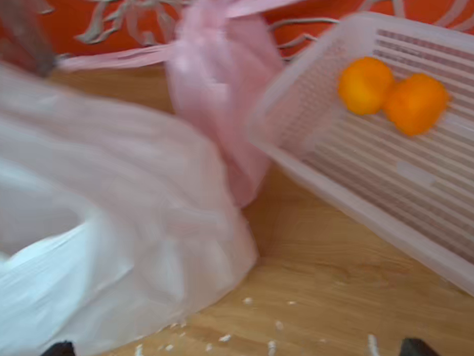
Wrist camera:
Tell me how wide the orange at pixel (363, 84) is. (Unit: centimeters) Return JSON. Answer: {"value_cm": 7}
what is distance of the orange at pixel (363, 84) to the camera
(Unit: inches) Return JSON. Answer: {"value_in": 18}
